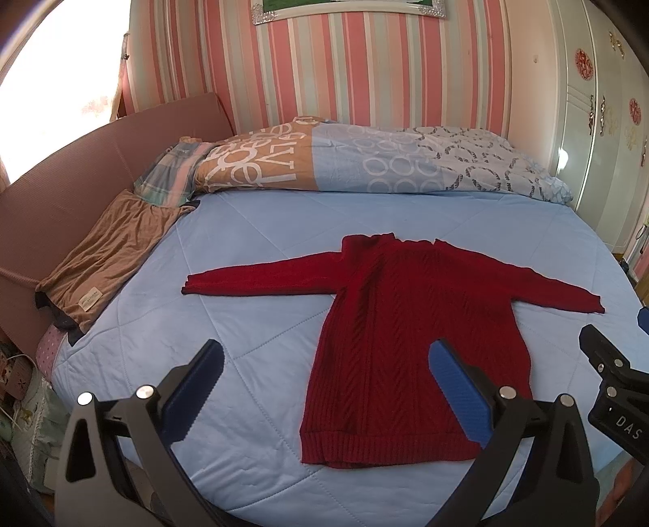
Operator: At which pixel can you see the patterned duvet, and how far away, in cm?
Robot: (365,161), 87.4 cm
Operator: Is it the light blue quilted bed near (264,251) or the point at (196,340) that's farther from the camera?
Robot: light blue quilted bed near (264,251)
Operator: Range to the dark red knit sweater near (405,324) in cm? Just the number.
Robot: 44.1
